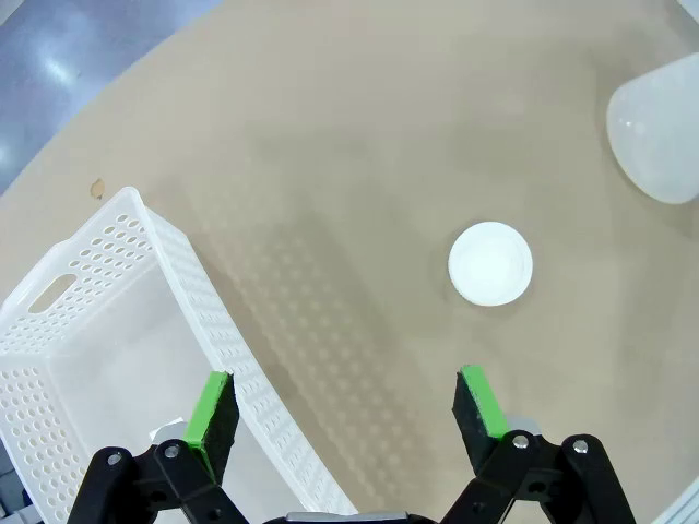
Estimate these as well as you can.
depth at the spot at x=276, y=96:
0.279 m
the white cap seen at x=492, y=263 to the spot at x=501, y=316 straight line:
0.035 m
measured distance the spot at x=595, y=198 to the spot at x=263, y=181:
0.241 m
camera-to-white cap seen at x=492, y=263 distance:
0.241 m
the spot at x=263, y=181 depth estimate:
0.271 m
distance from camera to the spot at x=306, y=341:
0.254 m
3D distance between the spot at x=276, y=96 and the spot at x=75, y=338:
0.256 m
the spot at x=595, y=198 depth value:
0.245 m
